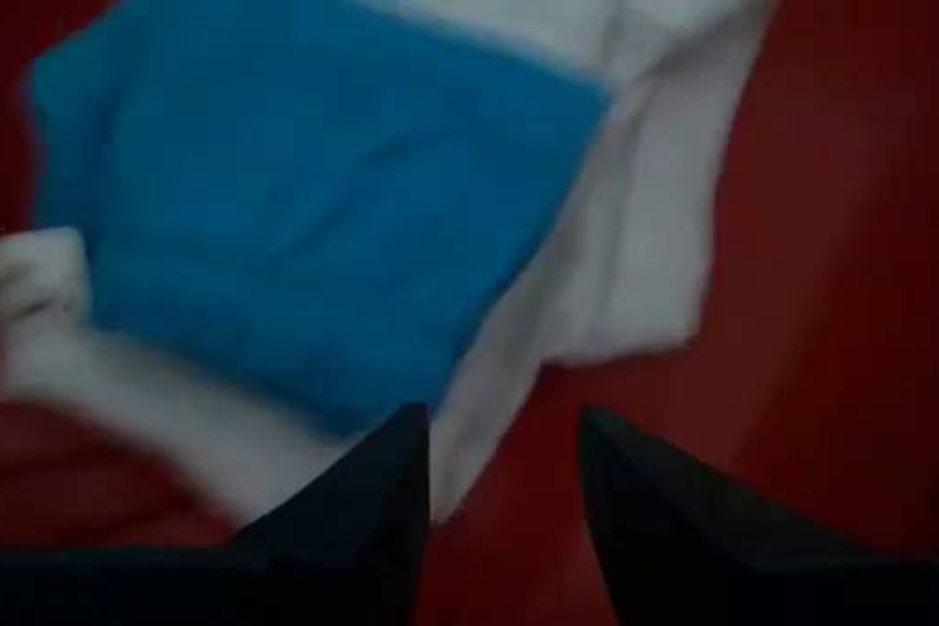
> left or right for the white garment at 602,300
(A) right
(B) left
(A) right
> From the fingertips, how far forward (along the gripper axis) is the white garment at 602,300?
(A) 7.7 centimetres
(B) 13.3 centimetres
(B) 13.3 centimetres
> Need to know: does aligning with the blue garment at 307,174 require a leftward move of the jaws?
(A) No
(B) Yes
(B) Yes
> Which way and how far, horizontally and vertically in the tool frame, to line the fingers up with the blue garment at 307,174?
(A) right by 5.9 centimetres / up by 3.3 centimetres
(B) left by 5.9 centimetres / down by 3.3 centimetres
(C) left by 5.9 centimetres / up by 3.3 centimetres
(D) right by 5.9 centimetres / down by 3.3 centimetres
(C) left by 5.9 centimetres / up by 3.3 centimetres
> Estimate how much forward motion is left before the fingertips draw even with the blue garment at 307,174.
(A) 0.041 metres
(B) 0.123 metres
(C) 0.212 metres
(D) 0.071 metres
(B) 0.123 metres
